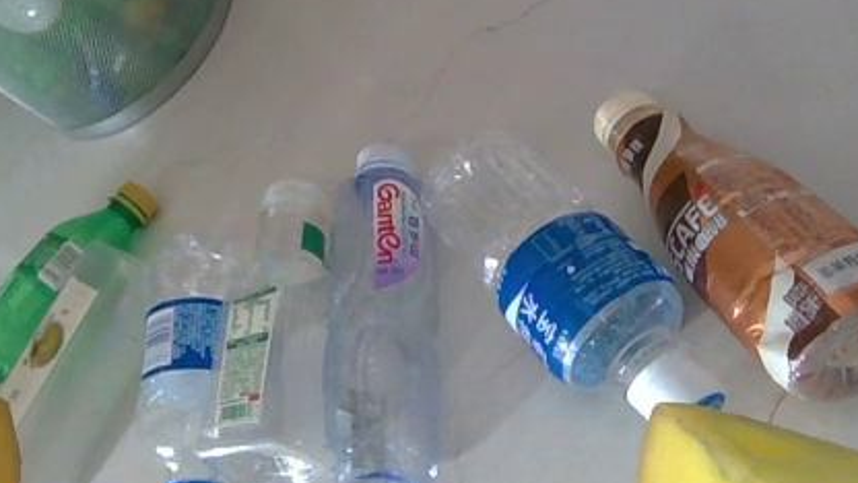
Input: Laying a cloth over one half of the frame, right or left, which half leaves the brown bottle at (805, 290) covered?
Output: Right.
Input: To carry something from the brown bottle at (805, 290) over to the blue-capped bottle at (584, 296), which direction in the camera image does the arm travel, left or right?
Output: Left.
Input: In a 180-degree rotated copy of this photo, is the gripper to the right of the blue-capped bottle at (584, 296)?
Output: Yes.
